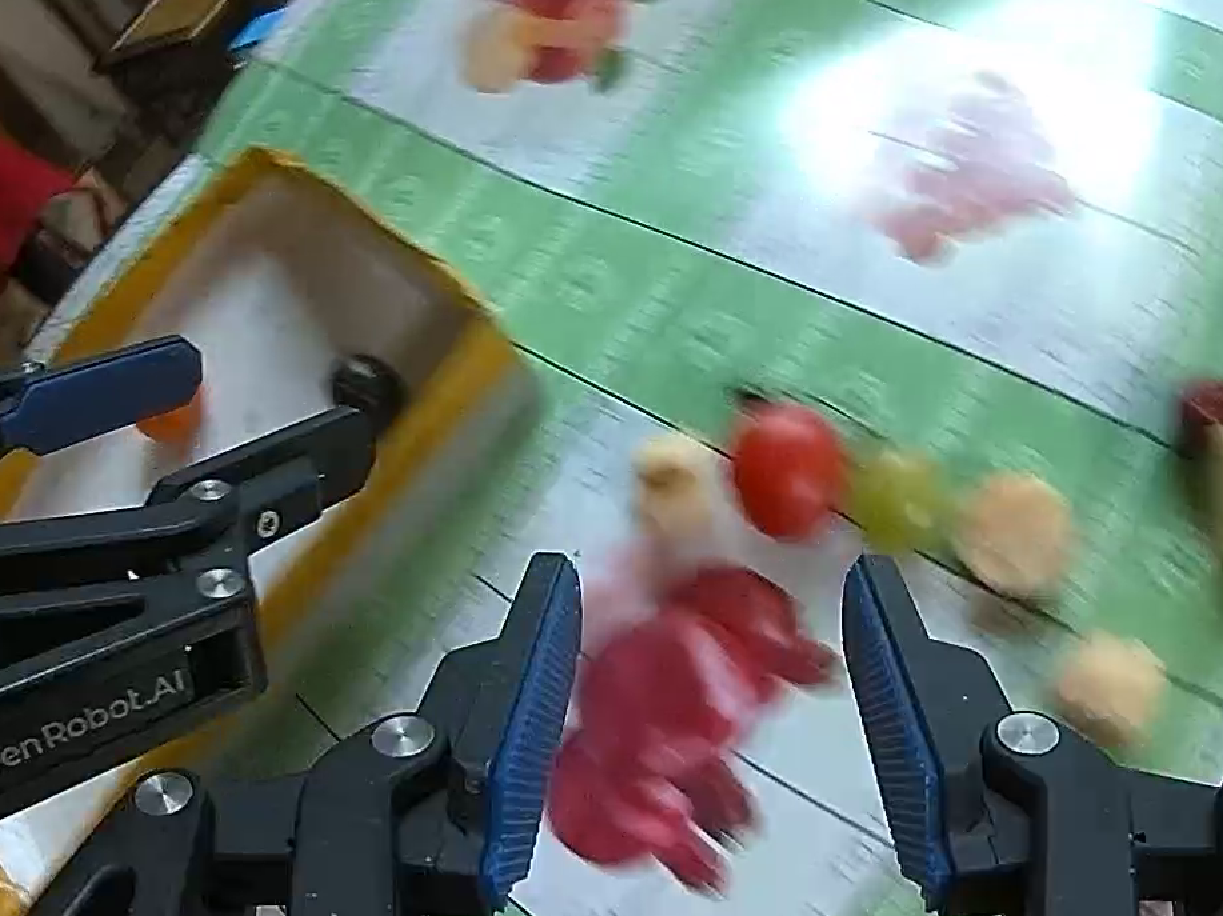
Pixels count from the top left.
Prompt: Is the tomato at (783, 456) narrow enough to go between the gripper's fingers at their full opening of 4 cm? Return a boolean.
Response: true

Prompt: Centring the green grape at (894, 498) horizontally in the frame: does it need to travel right or left?
Response: left

